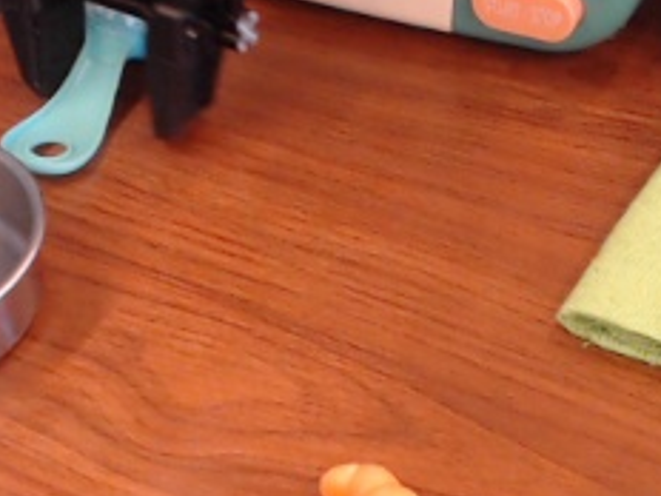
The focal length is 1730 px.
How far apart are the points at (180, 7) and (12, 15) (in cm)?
6.8
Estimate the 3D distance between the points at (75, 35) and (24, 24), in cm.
2.8
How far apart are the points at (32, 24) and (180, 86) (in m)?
0.058
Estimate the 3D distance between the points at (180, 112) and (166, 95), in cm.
0.7
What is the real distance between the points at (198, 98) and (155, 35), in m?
0.036
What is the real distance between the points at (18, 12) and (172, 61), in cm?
5.9
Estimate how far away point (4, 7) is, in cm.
56.4
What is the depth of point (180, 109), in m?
0.557
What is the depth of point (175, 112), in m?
0.557
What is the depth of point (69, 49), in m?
0.590
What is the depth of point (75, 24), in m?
0.587
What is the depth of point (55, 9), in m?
0.574
